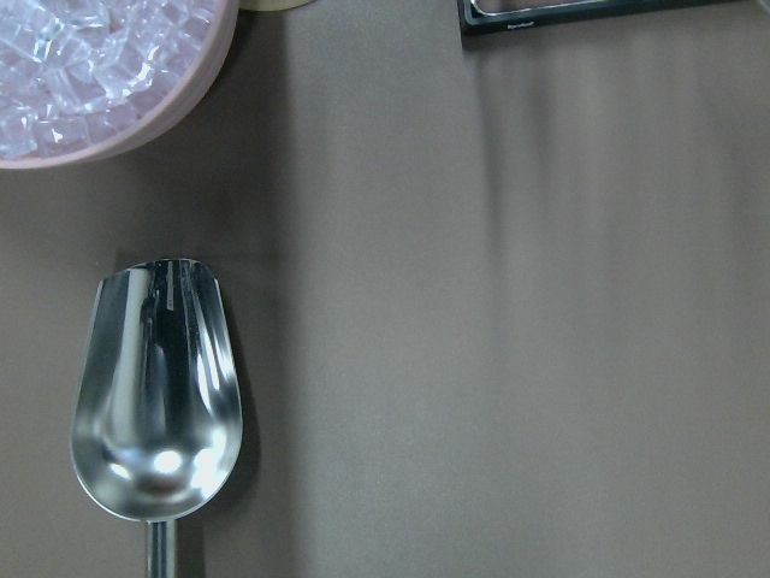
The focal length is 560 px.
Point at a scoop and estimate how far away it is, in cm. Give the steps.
Location: (157, 422)
Edges: (140, 520), (188, 260)
Size in the image = sqrt((188 - 140)**2 + (520 - 260)**2) = 264 px
Real size ~ 15.0 cm
Depth = focal length * real size / size in the image = 560 * 15.0 / 264 = 31.8 cm
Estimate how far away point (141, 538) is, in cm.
35.5
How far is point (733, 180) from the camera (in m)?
0.342
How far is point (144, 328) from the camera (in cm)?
32.5
